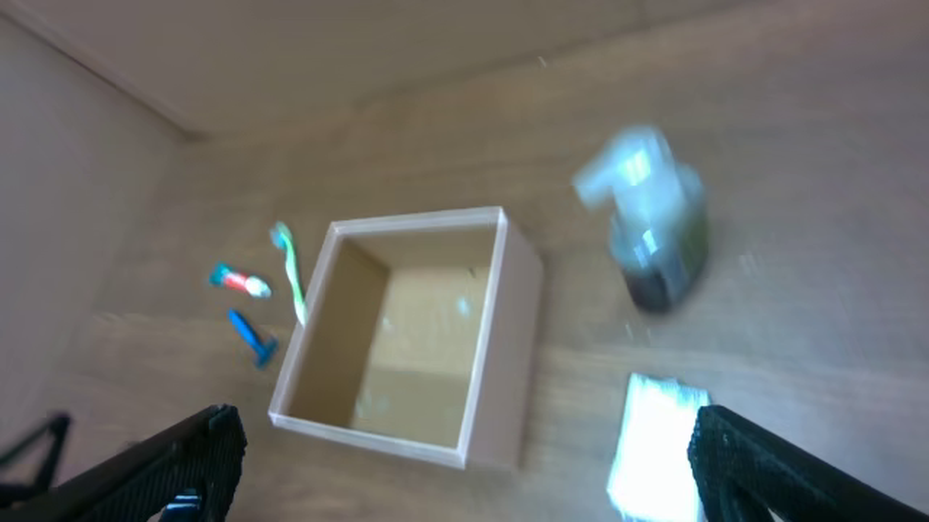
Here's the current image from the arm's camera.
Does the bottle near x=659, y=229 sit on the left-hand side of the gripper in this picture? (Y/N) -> N
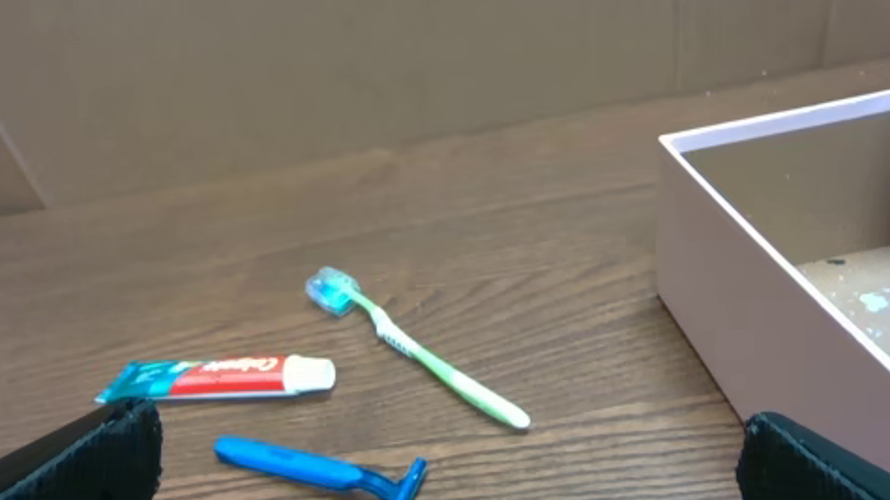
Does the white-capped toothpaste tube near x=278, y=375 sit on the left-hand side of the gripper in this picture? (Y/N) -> Y
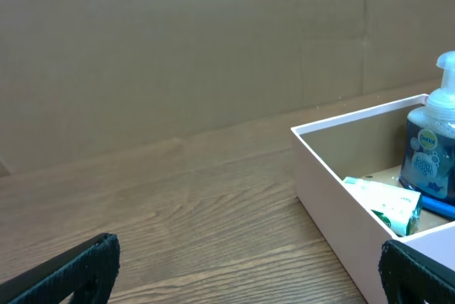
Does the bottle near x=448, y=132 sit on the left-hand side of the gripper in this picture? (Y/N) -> N
